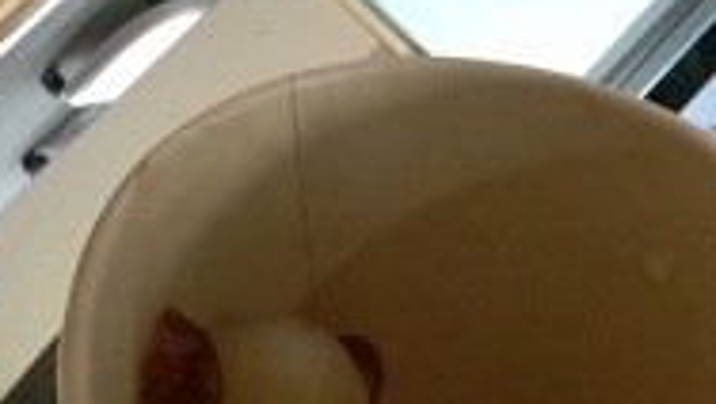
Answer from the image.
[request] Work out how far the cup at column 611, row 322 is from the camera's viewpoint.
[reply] 10.5 cm
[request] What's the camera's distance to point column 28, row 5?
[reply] 14.0 cm
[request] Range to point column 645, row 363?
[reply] 10.0 cm
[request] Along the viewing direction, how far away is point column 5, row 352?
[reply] 136.6 cm
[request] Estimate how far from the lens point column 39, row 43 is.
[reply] 178.0 cm
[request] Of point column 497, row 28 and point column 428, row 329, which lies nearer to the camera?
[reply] point column 428, row 329
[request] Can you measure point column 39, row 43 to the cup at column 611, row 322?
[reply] 185.0 cm
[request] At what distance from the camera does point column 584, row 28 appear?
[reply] 150.1 cm
